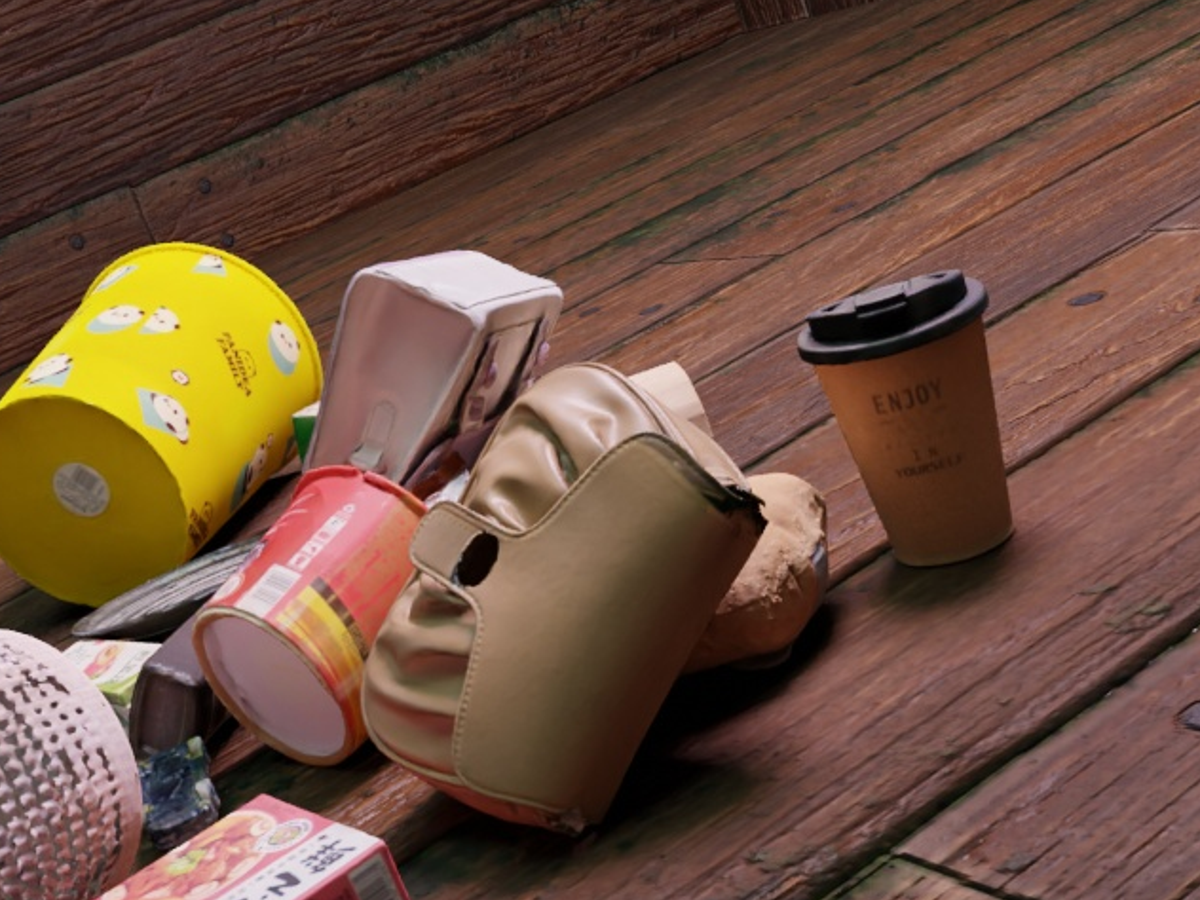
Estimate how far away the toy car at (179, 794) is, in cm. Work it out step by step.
Opposite edges: (182, 742), (181, 844)
Actual size across the view: about 5.3 cm
Apparent size = sqrt((182 - 181)^2 + (844 - 742)^2) = 102 px
Focal length: about 1740 px
Distance = focal length * actual size / apparent size = 1740 * 5.3 / 102 = 90.4 cm
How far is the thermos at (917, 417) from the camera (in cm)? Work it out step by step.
Opposite edges: (881, 285), (958, 561)
Actual size across the view: about 14.2 cm
Apparent size = sqrt((958 - 881)^2 + (561 - 285)^2) = 287 px
Distance = focal length * actual size / apparent size = 1740 * 14.2 / 287 = 86.1 cm
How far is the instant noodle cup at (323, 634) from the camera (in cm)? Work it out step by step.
Opposite edges: (346, 464), (270, 747)
Actual size across the view: about 15.6 cm
Apparent size = sqrt((346 - 270)^2 + (747 - 464)^2) = 293 px
Distance = focal length * actual size / apparent size = 1740 * 15.6 / 293 = 92.6 cm
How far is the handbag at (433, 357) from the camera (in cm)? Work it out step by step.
Opposite edges: (472, 250), (409, 491)
Actual size across the view: about 15.6 cm
Apparent size = sqrt((472 - 409)^2 + (491 - 250)^2) = 249 px
Distance = focal length * actual size / apparent size = 1740 * 15.6 / 249 = 109.0 cm
